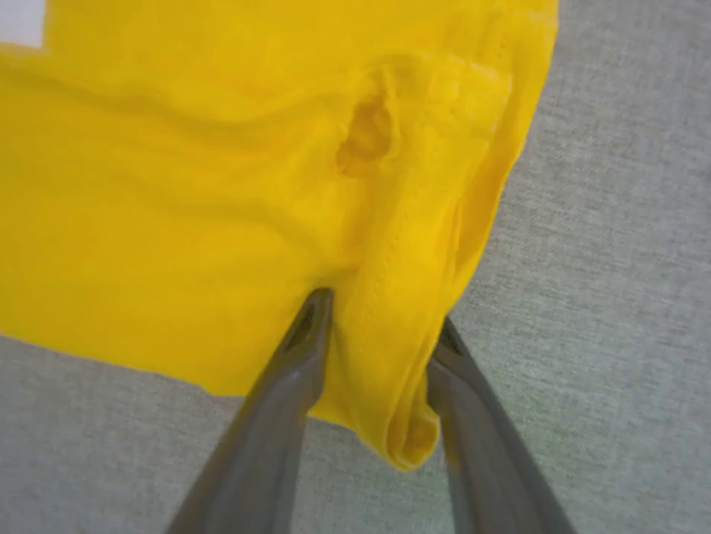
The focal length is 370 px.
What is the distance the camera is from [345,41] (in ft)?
0.320

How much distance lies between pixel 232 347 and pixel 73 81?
0.090m

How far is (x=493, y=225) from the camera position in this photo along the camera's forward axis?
0.315 feet

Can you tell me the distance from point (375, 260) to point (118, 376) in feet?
0.279

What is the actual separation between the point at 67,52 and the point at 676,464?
0.209m

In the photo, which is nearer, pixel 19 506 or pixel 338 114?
pixel 338 114

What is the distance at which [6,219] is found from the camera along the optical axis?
0.348ft

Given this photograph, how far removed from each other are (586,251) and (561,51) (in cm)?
5.3

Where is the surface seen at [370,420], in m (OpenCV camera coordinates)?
(0.004, 0.039, 0.094)

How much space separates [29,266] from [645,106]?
0.590ft

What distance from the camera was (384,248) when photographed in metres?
0.087

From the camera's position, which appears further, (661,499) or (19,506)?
(19,506)

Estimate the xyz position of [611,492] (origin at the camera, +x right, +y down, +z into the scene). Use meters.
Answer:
(0.070, 0.062, 0.098)

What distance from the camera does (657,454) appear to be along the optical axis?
9.6 cm

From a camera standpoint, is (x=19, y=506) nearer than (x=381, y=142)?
No

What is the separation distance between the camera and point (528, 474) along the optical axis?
0.060 metres

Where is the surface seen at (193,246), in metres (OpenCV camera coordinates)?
(-0.046, -0.006, 0.104)

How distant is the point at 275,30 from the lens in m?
0.099

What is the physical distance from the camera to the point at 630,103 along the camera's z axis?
0.093 metres

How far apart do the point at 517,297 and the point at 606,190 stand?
36 millimetres

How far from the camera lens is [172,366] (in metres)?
0.109
